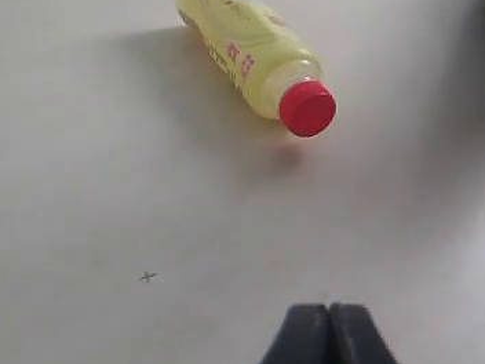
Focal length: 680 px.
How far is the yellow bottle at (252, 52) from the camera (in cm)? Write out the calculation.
Actual size: about 5.9 cm
Edges: (228, 75), (284, 24)
Size in the image = sqrt((284 - 228)^2 + (75 - 24)^2) = 76 px
Distance from the camera = focal length * actual size / size in the image = 680 * 5.9 / 76 = 52.8 cm
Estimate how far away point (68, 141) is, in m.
0.481
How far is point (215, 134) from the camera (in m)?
0.513
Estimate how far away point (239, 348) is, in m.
0.372
